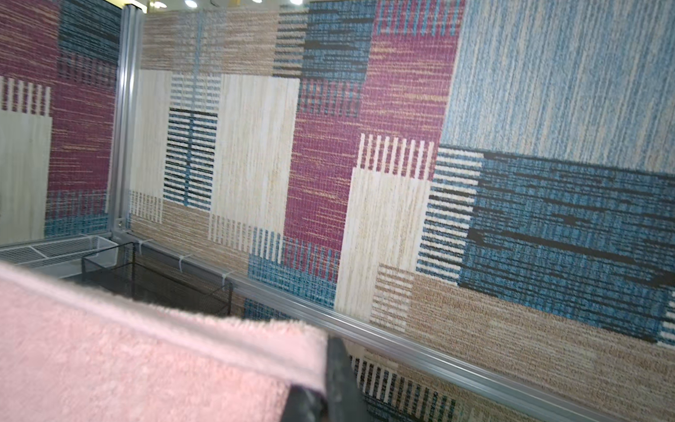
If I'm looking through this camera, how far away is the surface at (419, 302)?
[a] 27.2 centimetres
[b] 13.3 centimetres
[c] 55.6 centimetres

c

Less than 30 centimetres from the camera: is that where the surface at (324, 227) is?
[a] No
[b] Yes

a

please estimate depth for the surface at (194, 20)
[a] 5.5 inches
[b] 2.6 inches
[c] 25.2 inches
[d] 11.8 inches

c

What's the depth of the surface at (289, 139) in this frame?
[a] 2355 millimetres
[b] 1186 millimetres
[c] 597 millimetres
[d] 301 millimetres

c

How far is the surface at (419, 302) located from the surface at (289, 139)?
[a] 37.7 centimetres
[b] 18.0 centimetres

a

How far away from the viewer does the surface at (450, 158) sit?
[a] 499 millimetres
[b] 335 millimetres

a

